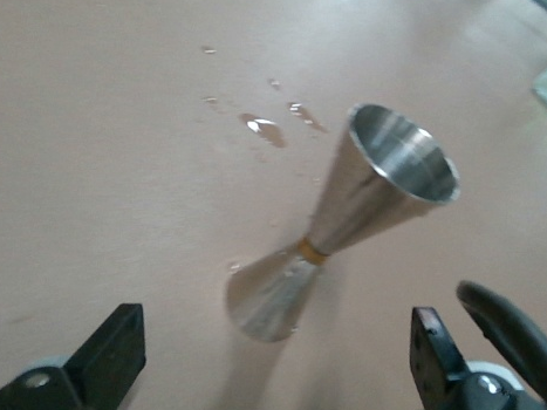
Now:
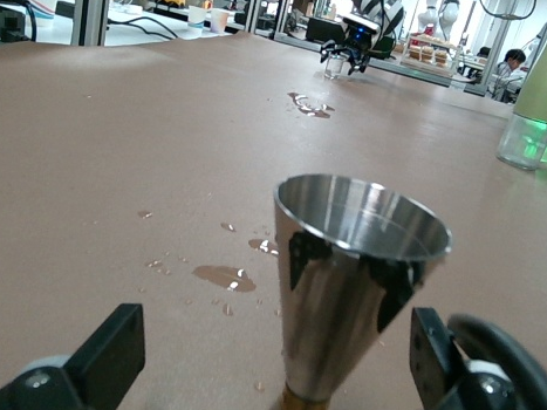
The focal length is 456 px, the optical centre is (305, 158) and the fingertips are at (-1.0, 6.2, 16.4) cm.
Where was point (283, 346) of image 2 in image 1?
[314, 212]
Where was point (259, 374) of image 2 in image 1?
[276, 214]
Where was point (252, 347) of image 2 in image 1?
[275, 192]
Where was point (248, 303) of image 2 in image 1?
[279, 157]
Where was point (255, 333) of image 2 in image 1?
[280, 182]
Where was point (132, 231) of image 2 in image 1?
[195, 63]
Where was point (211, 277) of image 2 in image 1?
[253, 125]
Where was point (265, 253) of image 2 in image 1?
[299, 118]
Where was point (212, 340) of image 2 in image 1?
[245, 178]
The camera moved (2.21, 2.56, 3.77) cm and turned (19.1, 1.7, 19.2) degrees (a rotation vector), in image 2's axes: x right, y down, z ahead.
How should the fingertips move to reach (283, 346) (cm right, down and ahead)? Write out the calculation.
Match in image 1: (314, 212)
Lens distortion: small
Without the rotation = (314, 212) rotated by (-19.1, -1.7, -19.2) degrees = (347, 371)
Parallax in x = 347 - 283 = 64 px
Pixels from centre = 347 - 305 = 42 px
Depth = (focal length · move right - pixels from centre · move ahead) / parallax = (456 · 2.21 - 42 · 3.77) / 64 = (1007.76 - 158.34) / 64 = 849.42 / 64 = 13.3 cm
Right of the camera = (x - centre x) · depth / focal length = (283 - 305) · 13.3 / 456 = -0.6 cm
Down from the camera = (y - centre y) · depth / focal length = (346 - 158) · 13.3 / 456 = 5.5 cm
From the fingertips = (right, down, depth) - fingertips = (-0.6, 5.5, 13.3) - (-1.0, 6.2, 16.4) = (0.4, -0.7, -3.1) cm
Between the fingers? maybe
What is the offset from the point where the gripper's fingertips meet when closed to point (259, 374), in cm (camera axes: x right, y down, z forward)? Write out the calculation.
Match in image 1: (276, 214)
Lens distortion: small
Without the rotation = (276, 214) rotated by (-19.1, -1.7, -19.2) degrees = (308, 389)
Parallax in x = 308 - 259 = 49 px
Pixels from centre = 308 - 305 = 3 px
Depth = (focal length · move right - pixels from centre · move ahead) / parallax = (456 · 2.21 - 3 · 3.77) / 49 = (1007.76 - 11.31) / 49 = 996.45 / 49 = 20.3 cm
Right of the camera = (x - centre x) · depth / focal length = (259 - 305) · 20.3 / 456 = -2.0 cm
Down from the camera = (y - centre y) · depth / focal length = (374 - 158) · 20.3 / 456 = 9.6 cm
From the fingertips = (right, down, depth) - fingertips = (-2.0, 9.6, 20.3) - (-1.0, 6.2, 16.4) = (-1.0, 3.4, 3.9) cm
Between the fingers? no
